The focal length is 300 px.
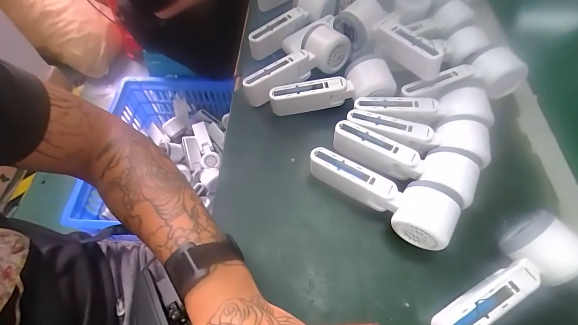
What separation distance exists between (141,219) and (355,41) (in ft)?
1.170

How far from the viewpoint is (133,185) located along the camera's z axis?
0.292m

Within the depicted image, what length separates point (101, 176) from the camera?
310mm

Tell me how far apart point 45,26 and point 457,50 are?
1.636m

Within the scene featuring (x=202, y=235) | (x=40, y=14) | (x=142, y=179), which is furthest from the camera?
(x=40, y=14)

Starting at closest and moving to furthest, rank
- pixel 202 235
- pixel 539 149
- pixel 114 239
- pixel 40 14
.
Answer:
pixel 202 235 → pixel 539 149 → pixel 114 239 → pixel 40 14

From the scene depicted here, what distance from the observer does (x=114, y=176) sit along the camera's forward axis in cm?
30.0

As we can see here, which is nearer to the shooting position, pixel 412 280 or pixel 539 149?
pixel 412 280

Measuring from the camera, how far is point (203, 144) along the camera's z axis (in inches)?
33.55

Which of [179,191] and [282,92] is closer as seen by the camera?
[179,191]

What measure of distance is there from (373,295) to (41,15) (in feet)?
5.651

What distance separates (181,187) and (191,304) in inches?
4.55

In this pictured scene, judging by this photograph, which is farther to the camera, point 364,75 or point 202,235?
point 364,75

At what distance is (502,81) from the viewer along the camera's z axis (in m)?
0.387

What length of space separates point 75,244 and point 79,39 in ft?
4.208

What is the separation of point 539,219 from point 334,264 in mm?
208

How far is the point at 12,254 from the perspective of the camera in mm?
256

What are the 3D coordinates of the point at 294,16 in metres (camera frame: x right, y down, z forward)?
(0.008, -0.217, 0.442)

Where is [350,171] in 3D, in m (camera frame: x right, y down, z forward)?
(0.069, 0.011, 0.333)

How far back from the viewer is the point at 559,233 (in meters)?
0.273

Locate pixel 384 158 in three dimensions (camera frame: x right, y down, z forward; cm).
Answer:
(10.9, -0.5, 34.1)

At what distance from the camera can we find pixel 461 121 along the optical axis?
0.343 m

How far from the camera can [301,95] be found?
38.8 centimetres
